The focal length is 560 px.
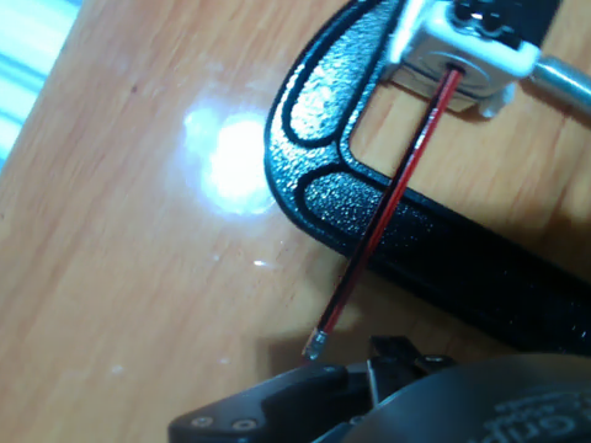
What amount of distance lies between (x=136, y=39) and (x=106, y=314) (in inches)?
5.58

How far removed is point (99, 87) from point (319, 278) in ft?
0.49

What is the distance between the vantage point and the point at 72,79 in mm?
285

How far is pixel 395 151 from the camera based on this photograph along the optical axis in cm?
29.0

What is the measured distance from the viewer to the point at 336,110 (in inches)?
10.80

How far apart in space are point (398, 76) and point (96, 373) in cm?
21.4

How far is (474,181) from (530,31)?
98 millimetres

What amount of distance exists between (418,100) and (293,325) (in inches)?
5.28

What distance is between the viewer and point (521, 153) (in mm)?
292

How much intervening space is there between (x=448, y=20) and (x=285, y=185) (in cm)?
10.9

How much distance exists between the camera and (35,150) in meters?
0.29

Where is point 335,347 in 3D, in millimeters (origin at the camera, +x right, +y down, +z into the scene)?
(21, 66, 291)

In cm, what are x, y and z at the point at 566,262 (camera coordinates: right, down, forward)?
(14.2, 2.2, 29.4)

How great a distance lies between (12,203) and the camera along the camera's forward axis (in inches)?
11.25

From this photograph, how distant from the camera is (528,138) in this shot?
292 millimetres

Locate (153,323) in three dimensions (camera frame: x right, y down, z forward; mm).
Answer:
(-74, 53, 288)

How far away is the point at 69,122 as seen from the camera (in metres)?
0.29

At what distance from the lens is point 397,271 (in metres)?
0.28
